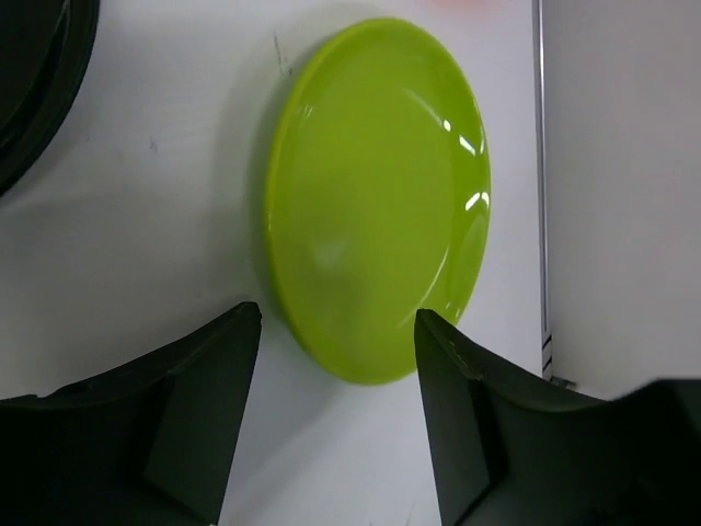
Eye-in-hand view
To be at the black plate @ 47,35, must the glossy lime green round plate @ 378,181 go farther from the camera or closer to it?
closer
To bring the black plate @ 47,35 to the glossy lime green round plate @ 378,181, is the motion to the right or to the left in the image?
right
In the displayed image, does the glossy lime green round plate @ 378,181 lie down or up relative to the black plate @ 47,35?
down
